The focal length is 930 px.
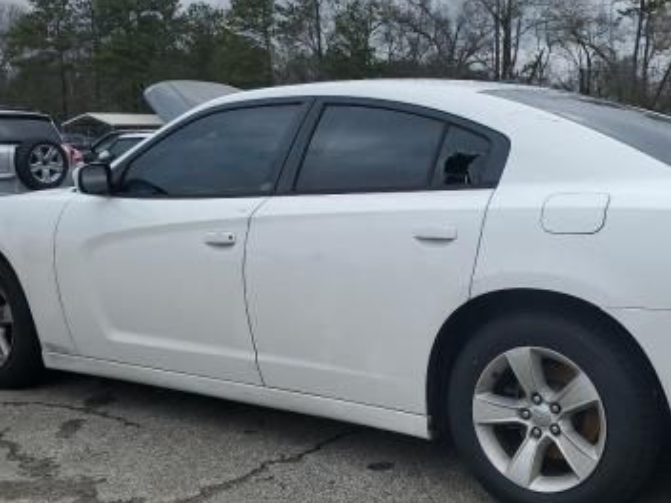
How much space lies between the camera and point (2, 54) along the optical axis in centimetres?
7921

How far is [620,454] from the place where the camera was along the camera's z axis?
9.22 ft

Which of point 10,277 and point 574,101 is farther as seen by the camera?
point 10,277

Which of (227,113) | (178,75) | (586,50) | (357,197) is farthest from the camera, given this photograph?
(178,75)

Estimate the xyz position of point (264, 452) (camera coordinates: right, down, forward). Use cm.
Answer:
(-30, 85, 390)

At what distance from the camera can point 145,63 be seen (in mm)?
75144

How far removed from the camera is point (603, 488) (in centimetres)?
286

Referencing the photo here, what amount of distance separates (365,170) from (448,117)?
379mm

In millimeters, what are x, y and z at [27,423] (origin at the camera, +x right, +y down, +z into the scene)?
(-1421, 805, 4425)

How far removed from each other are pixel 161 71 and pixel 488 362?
73369mm

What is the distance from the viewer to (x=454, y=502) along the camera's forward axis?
329cm

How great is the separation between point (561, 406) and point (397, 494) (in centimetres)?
78

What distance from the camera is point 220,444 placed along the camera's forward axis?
158 inches

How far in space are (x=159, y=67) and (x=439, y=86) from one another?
72954 mm

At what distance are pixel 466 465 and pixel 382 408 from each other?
15.3 inches

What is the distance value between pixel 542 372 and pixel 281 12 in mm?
70197

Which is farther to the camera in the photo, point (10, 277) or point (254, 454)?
point (10, 277)

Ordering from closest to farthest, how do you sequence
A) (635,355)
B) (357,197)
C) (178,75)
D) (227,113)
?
(635,355) < (357,197) < (227,113) < (178,75)

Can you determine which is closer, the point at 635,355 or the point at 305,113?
the point at 635,355

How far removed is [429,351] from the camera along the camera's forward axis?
3.23 m

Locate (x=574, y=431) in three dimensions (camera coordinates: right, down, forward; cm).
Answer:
(78, 59, 296)

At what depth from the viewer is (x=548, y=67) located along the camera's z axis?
58.4 meters

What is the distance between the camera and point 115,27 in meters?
76.9
